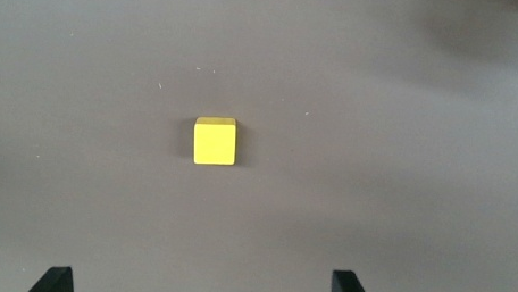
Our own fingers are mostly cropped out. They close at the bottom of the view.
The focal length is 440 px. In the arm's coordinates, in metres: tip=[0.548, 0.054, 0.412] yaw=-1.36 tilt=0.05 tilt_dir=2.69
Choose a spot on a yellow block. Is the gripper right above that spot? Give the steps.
Yellow block: at (214, 131)
Spot straight below the gripper: (233, 120)
Error right in the image ≈ -0.023 m
Error up in the image ≈ -0.008 m
Image right, in the arm's axes = (cos(yaw), sin(yaw)) = (cos(-1.36), sin(-1.36)) = (0.209, -0.978)
Image up, in the arm's axes = (-sin(yaw), cos(yaw)) = (0.978, 0.209)
Move = error right · image right + error up · image up = -0.023 · (0.209, -0.978) + (-0.008) · (0.978, 0.209) = (-0.013, 0.021) m
Goal = tip + move = (0.548, 0.054) + (-0.013, 0.021) = (0.535, 0.075) m
Length of the move = √((-0.013)² + 0.021²) = 0.025 m
Lined up (within 0.02 m)? 0.025 ≥ 0.02, so no
